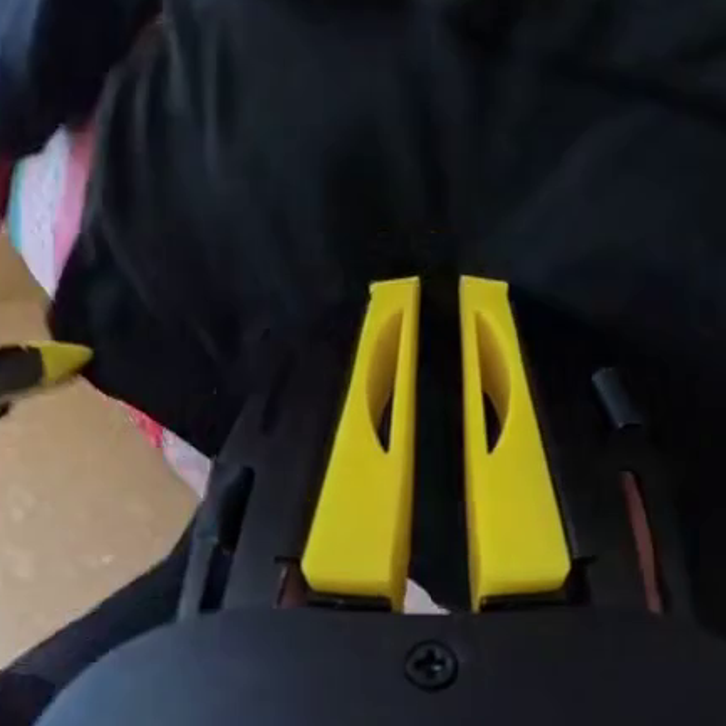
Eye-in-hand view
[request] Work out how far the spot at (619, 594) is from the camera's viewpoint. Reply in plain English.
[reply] I'd estimate 2.2 inches.
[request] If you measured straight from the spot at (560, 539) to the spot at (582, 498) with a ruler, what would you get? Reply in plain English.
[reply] It's about 0.3 inches.
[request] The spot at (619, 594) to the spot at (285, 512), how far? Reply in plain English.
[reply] roughly 2.0 inches
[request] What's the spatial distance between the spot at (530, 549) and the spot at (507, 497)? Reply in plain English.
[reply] Around 0.4 inches, point to point.
